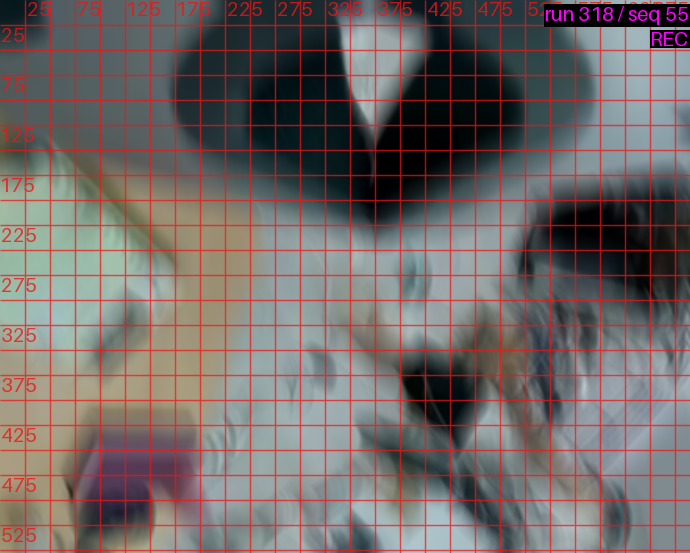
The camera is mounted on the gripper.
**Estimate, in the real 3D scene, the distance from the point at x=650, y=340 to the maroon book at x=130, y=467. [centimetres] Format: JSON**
{"result_cm": 71.3}

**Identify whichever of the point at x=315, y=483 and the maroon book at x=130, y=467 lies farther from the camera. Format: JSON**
{"result": "point at x=315, y=483"}

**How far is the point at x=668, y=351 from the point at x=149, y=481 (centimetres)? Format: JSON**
{"result_cm": 76.8}

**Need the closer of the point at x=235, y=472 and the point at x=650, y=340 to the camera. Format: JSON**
{"result": "point at x=650, y=340"}

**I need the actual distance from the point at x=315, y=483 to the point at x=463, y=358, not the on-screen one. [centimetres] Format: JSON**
{"result_cm": 222.0}

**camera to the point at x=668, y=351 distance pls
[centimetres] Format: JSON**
{"result_cm": 20.8}

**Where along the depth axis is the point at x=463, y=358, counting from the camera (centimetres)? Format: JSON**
{"result_cm": 384.0}

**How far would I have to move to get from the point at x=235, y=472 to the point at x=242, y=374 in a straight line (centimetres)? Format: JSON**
{"result_cm": 79.7}

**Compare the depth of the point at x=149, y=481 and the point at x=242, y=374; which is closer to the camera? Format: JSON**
{"result": "point at x=149, y=481"}

